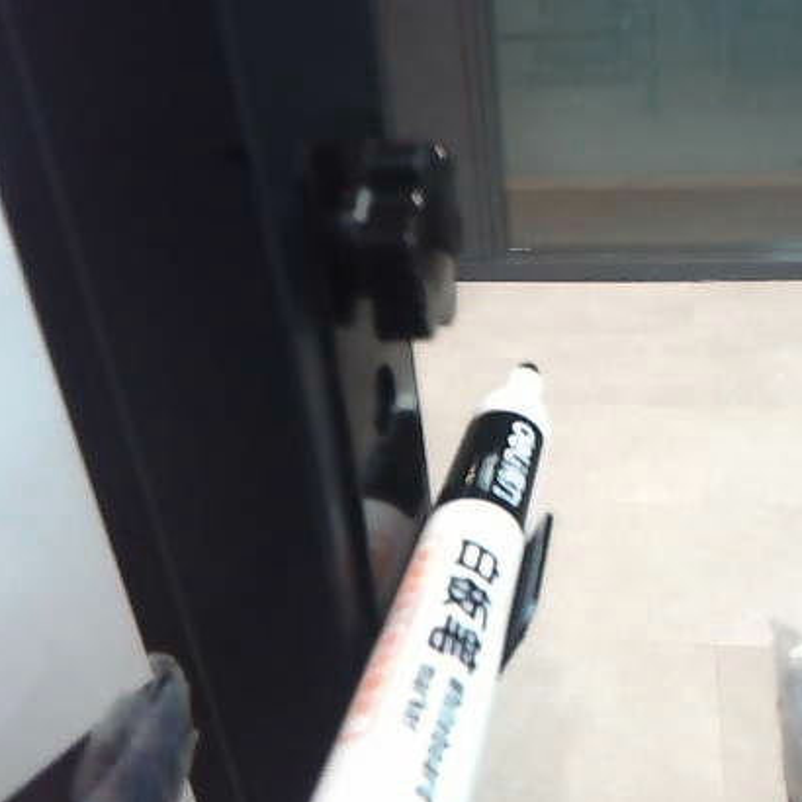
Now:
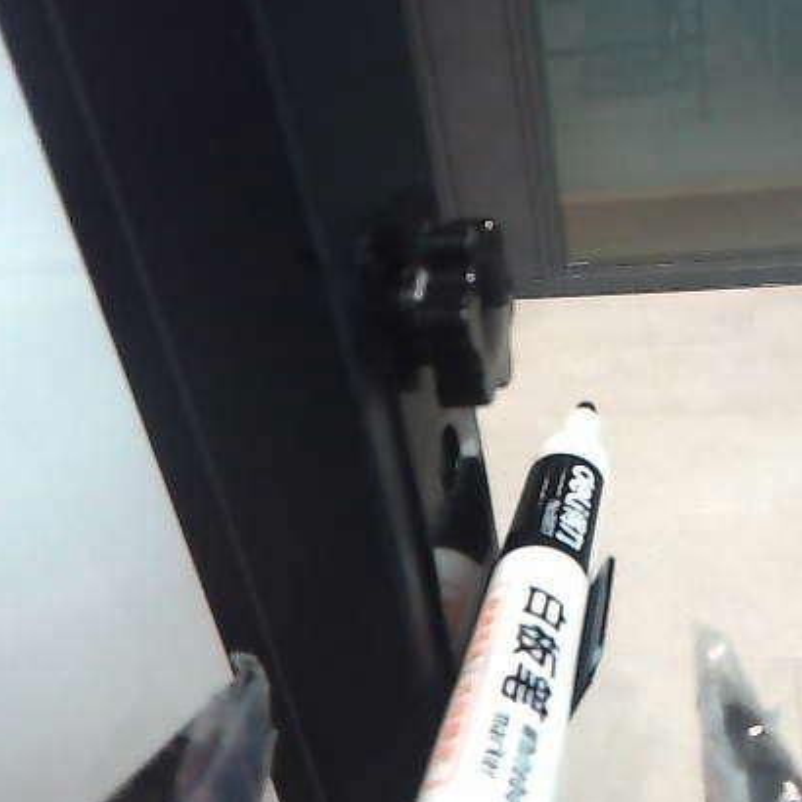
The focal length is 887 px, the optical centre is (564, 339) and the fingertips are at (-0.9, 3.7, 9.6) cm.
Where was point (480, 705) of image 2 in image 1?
[404, 656]
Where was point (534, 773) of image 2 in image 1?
[459, 727]
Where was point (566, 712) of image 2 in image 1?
[496, 667]
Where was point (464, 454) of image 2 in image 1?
[400, 406]
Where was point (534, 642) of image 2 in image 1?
[465, 595]
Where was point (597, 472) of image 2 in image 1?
[538, 430]
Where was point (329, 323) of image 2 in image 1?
[261, 238]
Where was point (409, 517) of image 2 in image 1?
[338, 460]
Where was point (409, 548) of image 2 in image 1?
[336, 494]
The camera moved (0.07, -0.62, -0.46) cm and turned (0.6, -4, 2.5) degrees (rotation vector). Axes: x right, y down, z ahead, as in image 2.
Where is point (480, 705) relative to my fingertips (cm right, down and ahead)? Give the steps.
In image 1: (404, 656)
Lens distortion: small
Corrected for the turn = (404, 656) rotated by (-0.6, 4, -2.5) degrees = (481, 669)
Disparity in y = 669 − 705 = -36 px
Pixels from centre = 669 − 339 = 330 px
Depth = (focal length × move down − pixels from centre × move ahead) ÷ disparity = (887 × (-0.62) − 330 × (-0.46)) ÷ (-36) = (-549.94 − (-151.8)) ÷ (-36) = -398.14 ÷ (-36) = 11.1 cm
Right of the camera = (x − centre x) × depth ÷ focal length = (480 − 564) × 11.1 ÷ 887 = -1.1 cm
Down from the camera = (y − centre y) × depth ÷ focal length = (705 − 339) × 11.1 ÷ 887 = 4.6 cm
Offset = (right, down, depth) − fingertips = (-1.1, 4.6, 11.1) − (-0.9, 3.7, 9.6) = (-0.2, 0.9, 1.5) cm
Between the fingers? maybe
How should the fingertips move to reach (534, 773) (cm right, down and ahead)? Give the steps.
In image 1: (459, 727)
Lens distortion: small
Corrected for the turn = (459, 727) rotated by (-0.6, 4, -2.5) degrees = (538, 739)
Disparity in y = 739 − 773 = -34 px
Pixels from centre = 739 − 339 = 400 px
Depth = (focal length × move down − pixels from centre × move ahead) ÷ disparity = (887 × (-0.62) − 400 × (-0.46)) ÷ (-34) = (-549.94 − (-184)) ÷ (-34) = -365.94 ÷ (-34) = 10.8 cm
Right of the camera = (x − centre x) × depth ÷ focal length = (534 − 564) × 10.8 ÷ 887 = -0.4 cm
Down from the camera = (y − centre y) × depth ÷ focal length = (773 − 339) × 10.8 ÷ 887 = 5.3 cm
Offset = (right, down, depth) − fingertips = (-0.4, 5.3, 10.8) − (-0.9, 3.7, 9.6) = (0.5, 1.6, 1.2) cm
Between the fingers? no
